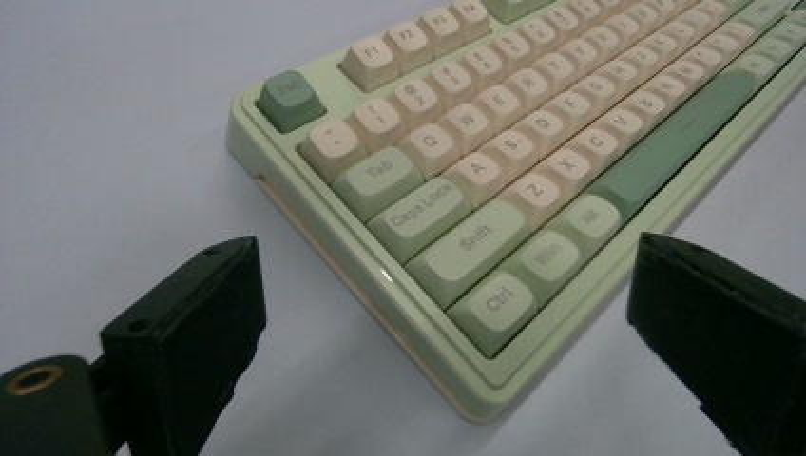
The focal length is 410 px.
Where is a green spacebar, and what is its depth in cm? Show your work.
Position in the image: (628, 185)
Endpoints: (659, 125), (690, 156)
Span in the image = sqrt((690 - 659)^2 + (156 - 125)^2) = 44 px
Real span: about 1.7 cm
Depth = focal length * real span / span in the image = 410 * 1.7 / 44 = 15.8 cm
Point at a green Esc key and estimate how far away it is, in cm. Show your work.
Position in the image: (289, 105)
Endpoints: (272, 76), (300, 124)
Span in the image = sqrt((300 - 272)^2 + (124 - 76)^2) = 56 px
Real span: about 1.9 cm
Depth = focal length * real span / span in the image = 410 * 1.9 / 56 = 13.9 cm
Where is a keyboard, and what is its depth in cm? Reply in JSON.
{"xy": [472, 152], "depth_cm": 15.5}
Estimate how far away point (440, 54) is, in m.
0.18
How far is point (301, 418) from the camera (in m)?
0.12
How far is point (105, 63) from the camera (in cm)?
20.5
